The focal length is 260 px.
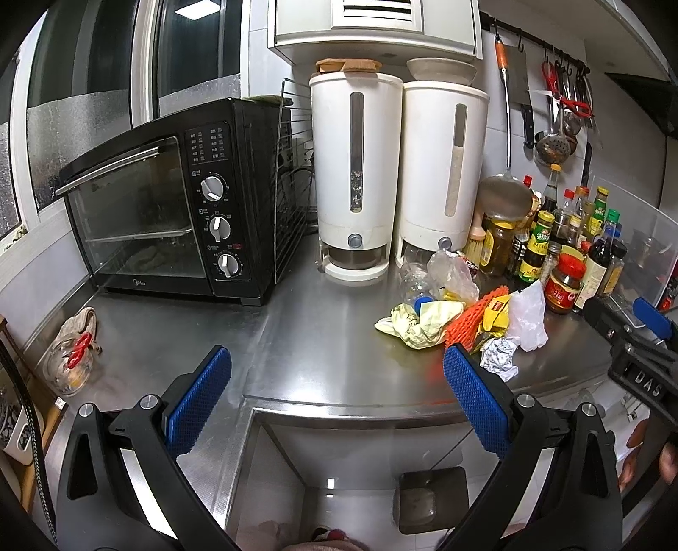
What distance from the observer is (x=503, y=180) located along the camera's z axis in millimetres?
413

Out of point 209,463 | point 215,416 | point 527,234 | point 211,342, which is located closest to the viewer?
point 209,463

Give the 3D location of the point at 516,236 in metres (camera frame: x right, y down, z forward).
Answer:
(0.403, -0.083, 0.488)

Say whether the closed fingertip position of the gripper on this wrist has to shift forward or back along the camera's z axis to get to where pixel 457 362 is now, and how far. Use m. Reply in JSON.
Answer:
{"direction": "back", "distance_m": 0.033}

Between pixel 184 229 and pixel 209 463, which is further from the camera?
pixel 184 229

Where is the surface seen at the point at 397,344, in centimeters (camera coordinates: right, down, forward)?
(8.9, 10.9, 38.0)

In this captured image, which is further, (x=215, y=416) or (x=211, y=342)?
(x=211, y=342)

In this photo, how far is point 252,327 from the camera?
0.409 metres

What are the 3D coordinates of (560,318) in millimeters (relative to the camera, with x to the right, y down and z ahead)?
(467, 97, 396)

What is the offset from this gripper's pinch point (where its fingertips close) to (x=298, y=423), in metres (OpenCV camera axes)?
(-0.050, 0.154, 0.156)

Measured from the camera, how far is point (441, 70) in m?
0.316

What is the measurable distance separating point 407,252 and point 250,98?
0.423 meters

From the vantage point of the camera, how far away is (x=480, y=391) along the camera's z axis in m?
0.076

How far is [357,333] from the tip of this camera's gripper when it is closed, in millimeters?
281

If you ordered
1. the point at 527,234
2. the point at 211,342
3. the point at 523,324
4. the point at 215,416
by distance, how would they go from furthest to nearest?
the point at 527,234, the point at 211,342, the point at 523,324, the point at 215,416

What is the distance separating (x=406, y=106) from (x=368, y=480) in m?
0.944

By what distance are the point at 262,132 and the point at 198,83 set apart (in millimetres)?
546

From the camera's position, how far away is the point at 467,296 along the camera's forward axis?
1.128 ft

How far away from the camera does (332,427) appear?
28.6 cm

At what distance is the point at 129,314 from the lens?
41.7 centimetres

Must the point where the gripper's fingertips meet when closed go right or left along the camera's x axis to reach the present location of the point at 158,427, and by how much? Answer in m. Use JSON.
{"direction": "left", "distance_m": 0.056}

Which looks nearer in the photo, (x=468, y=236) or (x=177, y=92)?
(x=468, y=236)

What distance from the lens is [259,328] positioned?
0.409m

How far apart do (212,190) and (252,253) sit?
11.8 centimetres

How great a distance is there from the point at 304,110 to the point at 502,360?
2.321ft

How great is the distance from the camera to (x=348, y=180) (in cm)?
41.5

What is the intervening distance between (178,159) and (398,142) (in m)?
0.371
